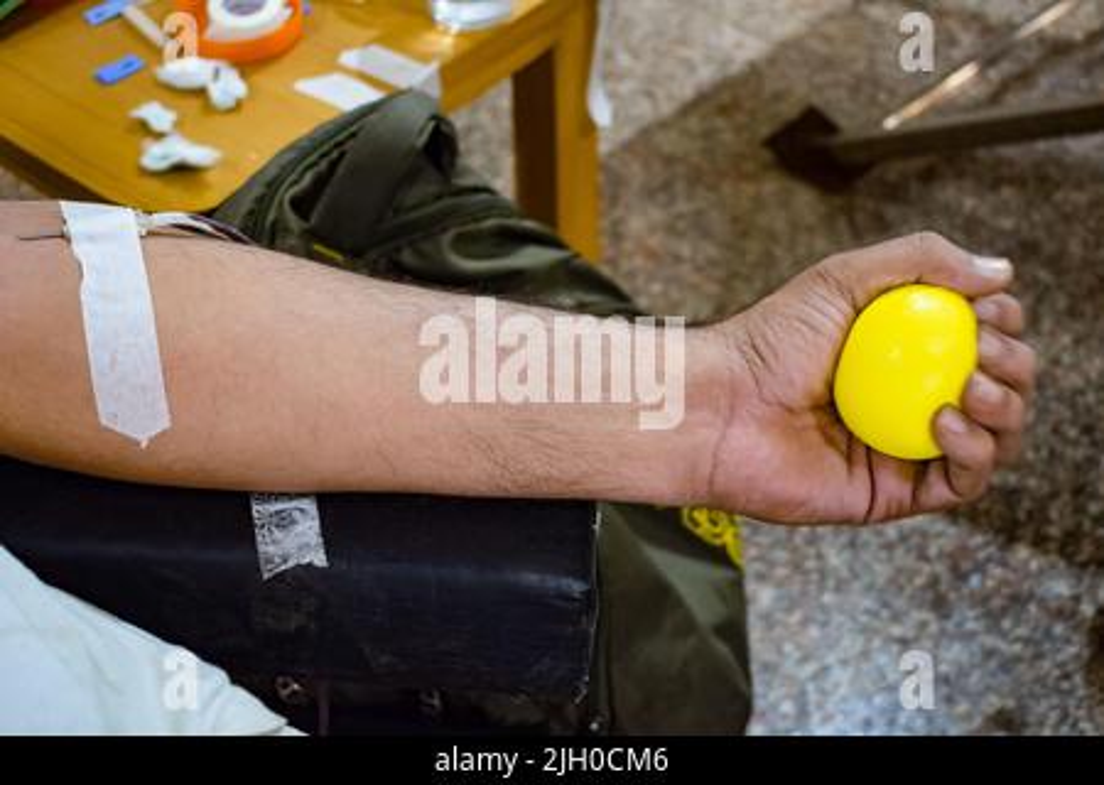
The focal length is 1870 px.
Which is closer to the camera if you compare the white medical tape on arm near (118, 320) and the spot at (913, 621)? The nearer one is the white medical tape on arm near (118, 320).
Distance of the yellow rubber ball from the lens? I need it in mm. No need to be exact. Roughly 651 millimeters.
Estimate depth: the spot at (20, 516). I need it in mm. No need to be exact. Depth: 626 millimeters.
Distance from the yellow rubber ball near (906, 369) to the white medical tape on arm near (118, 320)? I need it in mm. No need to be exact. I get 273 millimeters.
What's the depth of the spot at (126, 359) in this frame? I need it in mm. No need to be exact. About 642 millimeters.
How far is the spot at (160, 469) from me, looking through this camera? I need it in mm. No need to be exact. Roughly 641 millimeters from the viewpoint.
Determine the distance from the spot at (913, 621) to the spot at (126, 359). I need it in mm. No need to be exact. 482 millimeters
